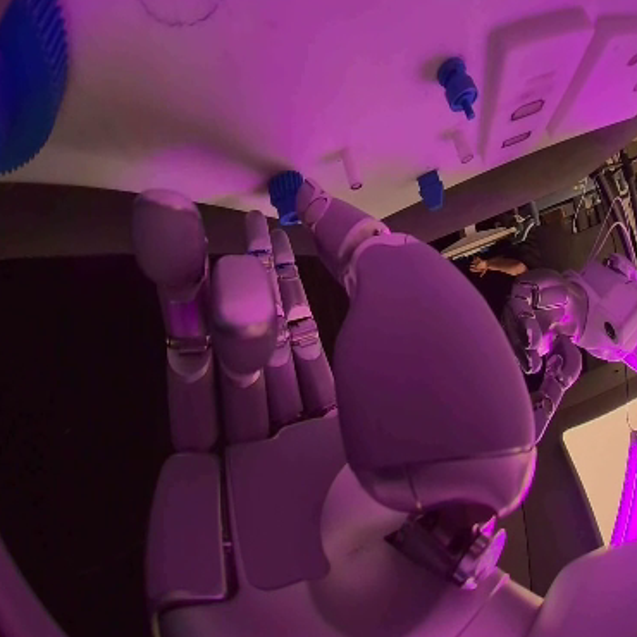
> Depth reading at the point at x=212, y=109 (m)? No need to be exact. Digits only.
0.06
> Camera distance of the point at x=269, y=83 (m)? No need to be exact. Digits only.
0.06
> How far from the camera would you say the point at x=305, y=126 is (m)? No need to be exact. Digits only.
0.09
